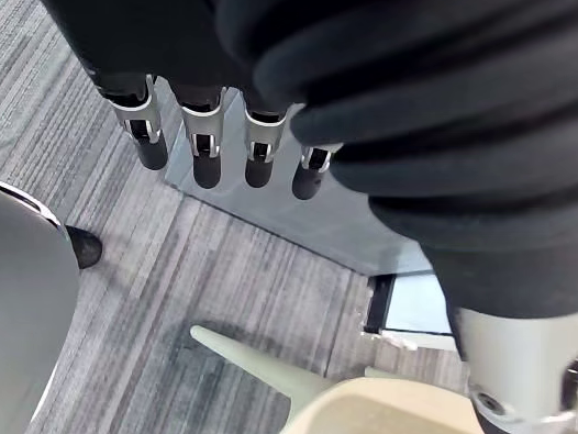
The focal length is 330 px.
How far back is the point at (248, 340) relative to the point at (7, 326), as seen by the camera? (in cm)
I'd say 47.8 cm.

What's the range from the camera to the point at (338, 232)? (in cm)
The point at (338, 232) sits about 65.2 cm away.

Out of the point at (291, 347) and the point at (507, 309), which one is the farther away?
Looks like the point at (291, 347).

